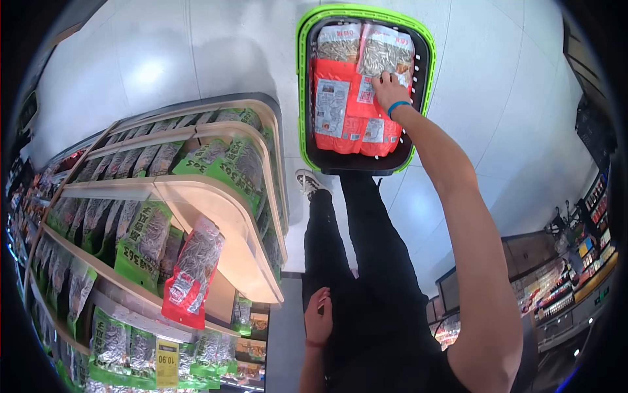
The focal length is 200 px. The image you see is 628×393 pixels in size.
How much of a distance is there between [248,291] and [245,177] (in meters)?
0.766

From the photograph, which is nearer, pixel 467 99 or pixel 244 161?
pixel 244 161

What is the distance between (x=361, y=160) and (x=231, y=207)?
1.486 feet

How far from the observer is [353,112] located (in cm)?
55.2

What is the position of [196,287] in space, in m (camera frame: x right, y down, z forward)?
(-0.301, 0.221, 0.415)

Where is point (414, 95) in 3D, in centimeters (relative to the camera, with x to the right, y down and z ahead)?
(30.2, -31.5, 50.2)

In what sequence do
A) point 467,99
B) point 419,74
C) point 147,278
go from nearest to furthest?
point 147,278, point 419,74, point 467,99

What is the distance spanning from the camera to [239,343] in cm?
180.9

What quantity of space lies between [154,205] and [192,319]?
1.055 ft

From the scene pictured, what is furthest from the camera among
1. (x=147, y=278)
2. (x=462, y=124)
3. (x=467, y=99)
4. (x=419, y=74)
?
(x=462, y=124)

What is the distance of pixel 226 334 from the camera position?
75.4 cm

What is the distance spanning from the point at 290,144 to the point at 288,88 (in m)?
0.352

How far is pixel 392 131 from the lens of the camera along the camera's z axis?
609 millimetres

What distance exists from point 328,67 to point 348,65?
0.202ft

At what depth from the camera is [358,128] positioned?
1.950 feet

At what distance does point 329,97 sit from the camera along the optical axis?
55.8cm

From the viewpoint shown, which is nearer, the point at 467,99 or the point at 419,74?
the point at 419,74

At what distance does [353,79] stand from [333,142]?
21.4 cm

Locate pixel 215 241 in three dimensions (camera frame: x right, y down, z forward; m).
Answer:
(-0.278, 0.116, 0.506)

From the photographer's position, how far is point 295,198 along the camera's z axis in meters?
1.417

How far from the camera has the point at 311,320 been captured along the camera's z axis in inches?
16.71

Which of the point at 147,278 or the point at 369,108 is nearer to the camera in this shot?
the point at 147,278

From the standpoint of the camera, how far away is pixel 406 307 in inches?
16.57
